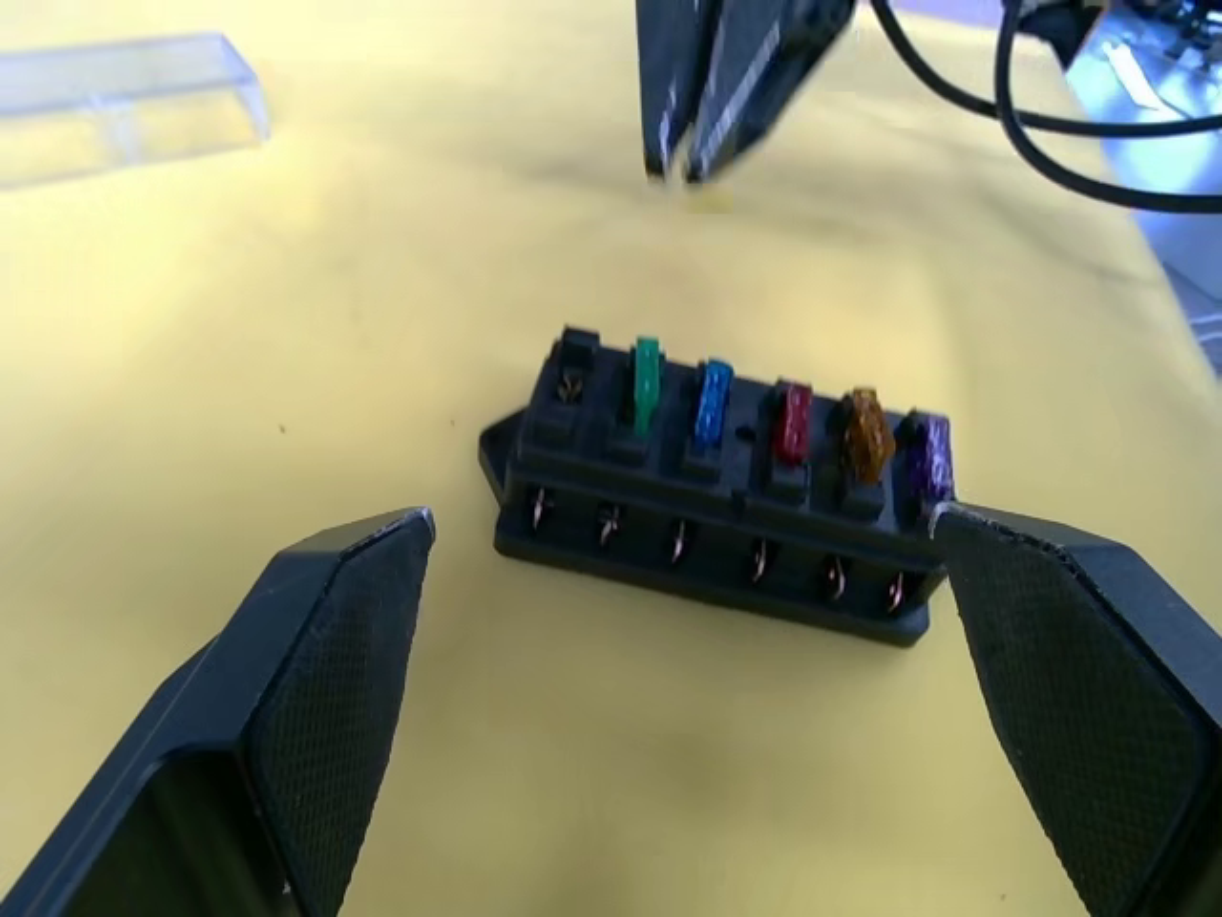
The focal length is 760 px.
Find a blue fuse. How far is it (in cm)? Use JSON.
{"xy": [718, 373], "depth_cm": 15.5}
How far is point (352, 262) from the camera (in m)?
0.219
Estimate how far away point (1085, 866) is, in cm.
7.0
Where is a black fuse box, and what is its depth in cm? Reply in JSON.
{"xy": [718, 524], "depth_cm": 14.9}
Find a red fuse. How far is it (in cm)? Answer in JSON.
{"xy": [791, 440], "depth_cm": 14.8}
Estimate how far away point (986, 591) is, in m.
0.089
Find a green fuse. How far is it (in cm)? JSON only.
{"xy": [646, 363], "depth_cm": 15.4}
